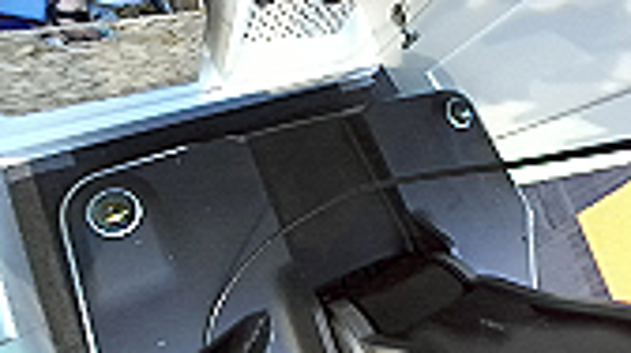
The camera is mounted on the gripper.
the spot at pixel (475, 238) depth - 51.2cm.
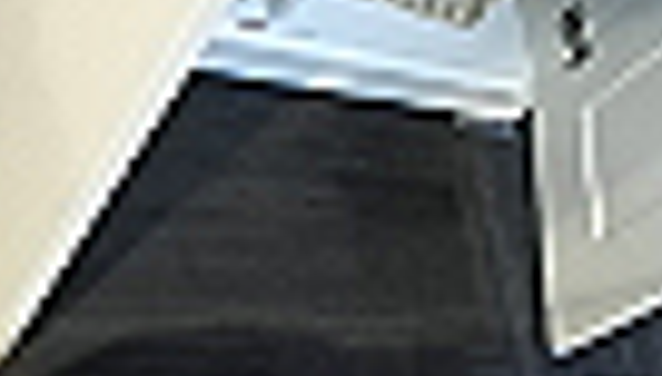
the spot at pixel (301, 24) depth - 102.9cm.
